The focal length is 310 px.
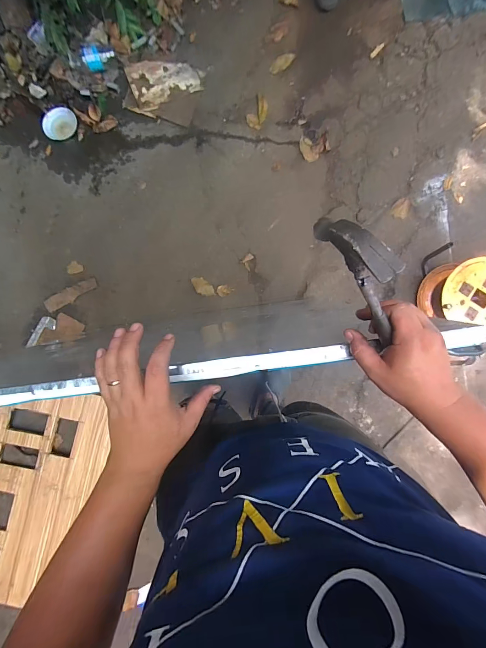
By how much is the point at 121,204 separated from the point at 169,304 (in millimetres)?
483

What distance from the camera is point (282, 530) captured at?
22.5 cm

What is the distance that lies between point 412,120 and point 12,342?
1942 millimetres

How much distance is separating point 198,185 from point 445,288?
105.2 centimetres

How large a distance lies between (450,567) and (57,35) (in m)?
1.83

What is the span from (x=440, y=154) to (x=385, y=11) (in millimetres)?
669

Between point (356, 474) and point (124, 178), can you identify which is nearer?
point (356, 474)

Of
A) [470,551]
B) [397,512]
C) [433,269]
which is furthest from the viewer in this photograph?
[433,269]

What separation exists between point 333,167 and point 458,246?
634 millimetres

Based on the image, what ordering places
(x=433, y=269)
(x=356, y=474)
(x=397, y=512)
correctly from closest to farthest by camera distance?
(x=397, y=512), (x=356, y=474), (x=433, y=269)

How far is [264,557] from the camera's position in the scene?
0.21 metres

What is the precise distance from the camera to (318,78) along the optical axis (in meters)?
1.34

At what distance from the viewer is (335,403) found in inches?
50.32

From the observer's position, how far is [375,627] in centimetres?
15.7

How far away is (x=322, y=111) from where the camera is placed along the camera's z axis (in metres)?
1.35

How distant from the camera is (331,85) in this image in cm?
134.4

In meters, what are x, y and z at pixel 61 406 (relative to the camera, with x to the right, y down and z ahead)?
(-0.745, 0.338, 1.261)

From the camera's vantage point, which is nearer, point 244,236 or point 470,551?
point 470,551

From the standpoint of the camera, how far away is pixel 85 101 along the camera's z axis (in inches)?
51.96

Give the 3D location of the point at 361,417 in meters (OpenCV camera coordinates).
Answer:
(0.492, 0.388, 1.270)

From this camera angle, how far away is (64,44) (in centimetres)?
122.5

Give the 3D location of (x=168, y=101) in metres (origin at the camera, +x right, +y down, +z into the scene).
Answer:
(-0.324, -0.967, 1.335)

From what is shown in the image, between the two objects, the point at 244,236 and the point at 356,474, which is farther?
the point at 244,236
